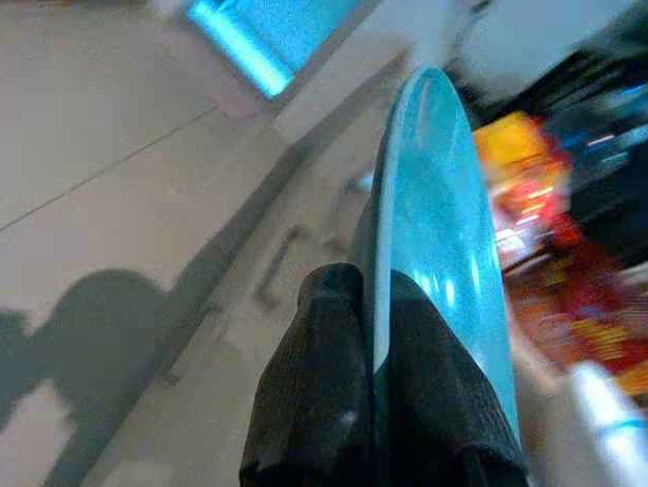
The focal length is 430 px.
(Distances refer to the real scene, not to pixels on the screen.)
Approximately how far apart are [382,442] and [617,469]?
0.308 meters

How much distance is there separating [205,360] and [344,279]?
958 mm

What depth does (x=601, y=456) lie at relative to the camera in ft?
0.940

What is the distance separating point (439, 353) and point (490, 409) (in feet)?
0.033

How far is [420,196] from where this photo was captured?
0.194m

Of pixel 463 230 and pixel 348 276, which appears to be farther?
pixel 463 230

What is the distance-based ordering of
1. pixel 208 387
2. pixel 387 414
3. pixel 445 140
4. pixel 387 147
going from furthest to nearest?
pixel 208 387 > pixel 445 140 > pixel 387 147 > pixel 387 414

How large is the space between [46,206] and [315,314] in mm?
1074

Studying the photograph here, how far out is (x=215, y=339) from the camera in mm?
1007

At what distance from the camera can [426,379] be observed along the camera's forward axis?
0.060m

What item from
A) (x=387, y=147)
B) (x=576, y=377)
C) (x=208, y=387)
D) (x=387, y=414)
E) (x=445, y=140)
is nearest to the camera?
(x=387, y=414)

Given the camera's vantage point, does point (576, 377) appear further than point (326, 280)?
Yes

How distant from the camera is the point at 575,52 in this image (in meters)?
0.866

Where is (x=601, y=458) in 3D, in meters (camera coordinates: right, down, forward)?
(0.188, 0.146, 0.285)

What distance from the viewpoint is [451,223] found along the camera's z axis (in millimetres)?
213

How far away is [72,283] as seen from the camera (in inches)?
35.31

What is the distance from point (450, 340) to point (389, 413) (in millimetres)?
15

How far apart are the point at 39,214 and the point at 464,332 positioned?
3.273ft

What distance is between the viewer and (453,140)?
198 millimetres

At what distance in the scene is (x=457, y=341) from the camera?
0.069 meters

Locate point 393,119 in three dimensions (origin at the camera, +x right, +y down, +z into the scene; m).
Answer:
(0.017, -0.030, 0.102)

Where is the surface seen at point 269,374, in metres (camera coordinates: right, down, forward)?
(-0.008, 0.020, 0.066)

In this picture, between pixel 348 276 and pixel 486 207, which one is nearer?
pixel 348 276
